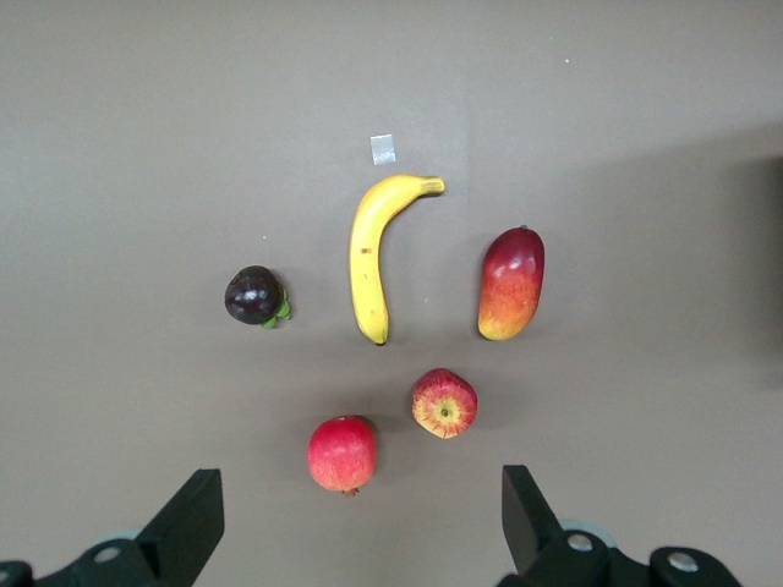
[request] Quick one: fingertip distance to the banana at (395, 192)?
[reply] 0.366 m
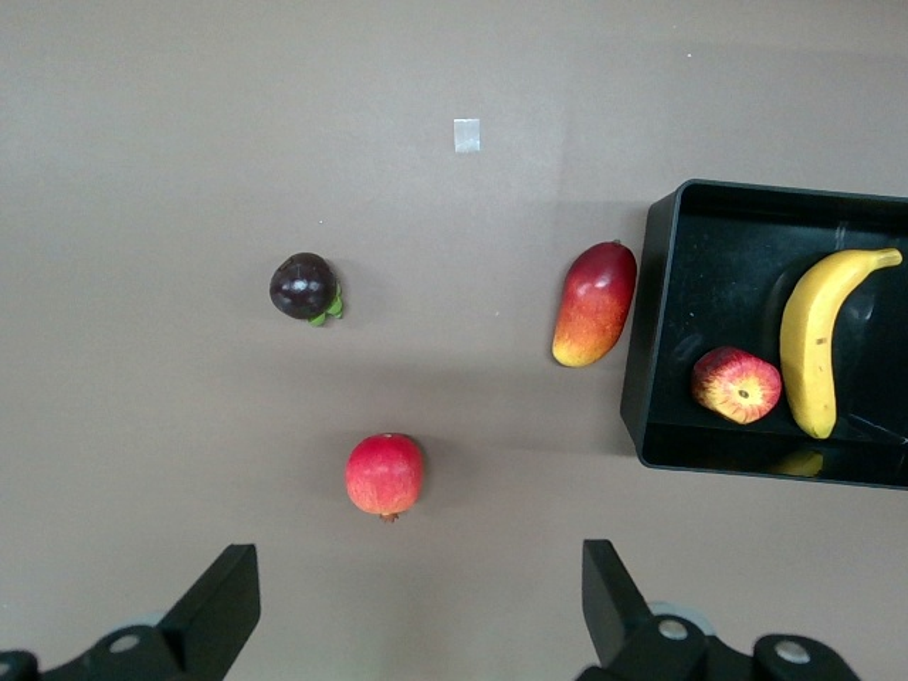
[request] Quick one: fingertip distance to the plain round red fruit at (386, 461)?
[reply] 0.362 m
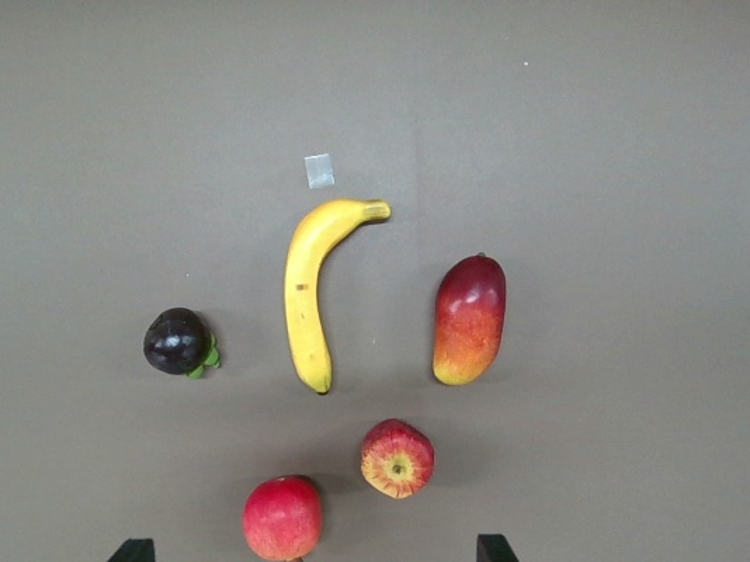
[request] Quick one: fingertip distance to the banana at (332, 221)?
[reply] 0.369 m
